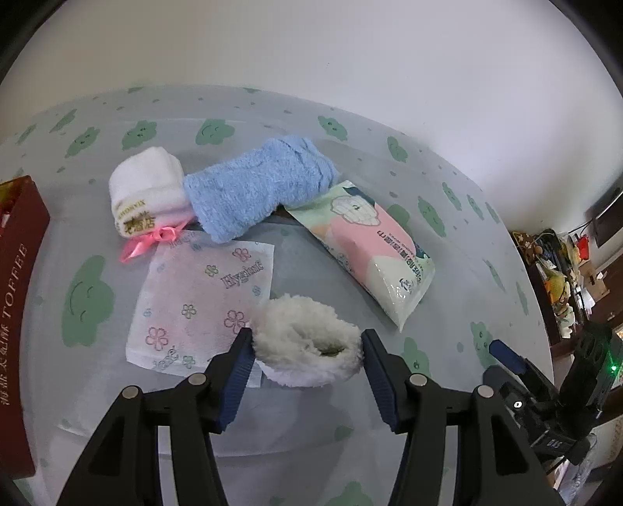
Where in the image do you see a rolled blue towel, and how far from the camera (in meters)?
(253, 191), 0.148 meters

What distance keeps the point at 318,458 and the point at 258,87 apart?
479 mm

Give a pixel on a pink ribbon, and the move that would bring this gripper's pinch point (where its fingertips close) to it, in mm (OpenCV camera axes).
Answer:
[169,234], offset (-96, -58, 15)

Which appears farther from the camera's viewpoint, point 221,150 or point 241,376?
point 221,150

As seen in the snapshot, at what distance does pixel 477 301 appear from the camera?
0.789 feet

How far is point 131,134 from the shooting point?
19.4 centimetres

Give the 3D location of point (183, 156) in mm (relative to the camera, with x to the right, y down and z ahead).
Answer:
(-125, -113, 200)

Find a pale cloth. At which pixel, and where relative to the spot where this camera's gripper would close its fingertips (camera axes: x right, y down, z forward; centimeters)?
(351, 129), offset (7.2, -26.5, 21.1)

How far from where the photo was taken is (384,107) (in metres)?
0.36

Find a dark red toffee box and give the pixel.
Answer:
(20, 296)

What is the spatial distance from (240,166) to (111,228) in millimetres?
116

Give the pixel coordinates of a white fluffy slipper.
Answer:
(308, 346)

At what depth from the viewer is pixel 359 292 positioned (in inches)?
7.32

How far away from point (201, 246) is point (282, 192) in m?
0.07

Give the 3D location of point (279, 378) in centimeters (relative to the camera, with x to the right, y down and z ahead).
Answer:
(-1.4, 5.7, 11.4)

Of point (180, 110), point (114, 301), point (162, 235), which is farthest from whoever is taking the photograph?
point (180, 110)

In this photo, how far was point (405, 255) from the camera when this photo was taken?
18.6cm

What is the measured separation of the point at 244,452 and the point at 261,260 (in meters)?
0.13

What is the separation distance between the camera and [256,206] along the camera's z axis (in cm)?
15.1

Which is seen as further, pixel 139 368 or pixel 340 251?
pixel 340 251

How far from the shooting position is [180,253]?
14.5 centimetres

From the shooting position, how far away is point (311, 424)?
0.12 meters
